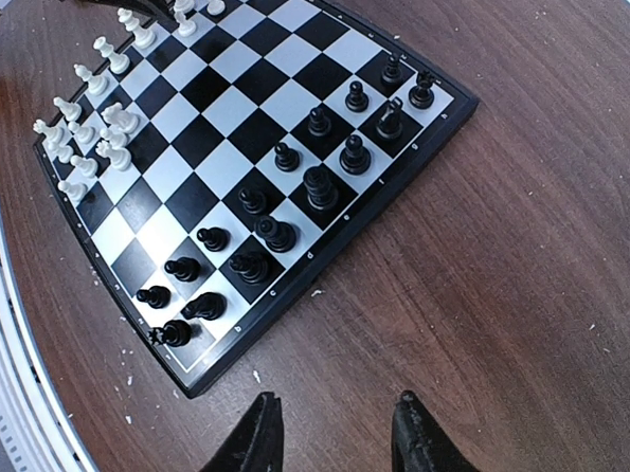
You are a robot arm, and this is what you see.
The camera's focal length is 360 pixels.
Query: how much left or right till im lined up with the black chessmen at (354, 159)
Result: Right: 0.5 inches.
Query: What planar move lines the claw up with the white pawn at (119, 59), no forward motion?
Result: Left: 7.5 inches and up: 4.3 inches.
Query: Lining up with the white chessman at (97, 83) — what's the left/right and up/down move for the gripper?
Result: Left: 8.2 inches and up: 3.6 inches.
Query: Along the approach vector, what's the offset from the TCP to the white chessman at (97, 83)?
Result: 8.6 inches.
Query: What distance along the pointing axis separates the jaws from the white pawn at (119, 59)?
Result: 9.1 inches.
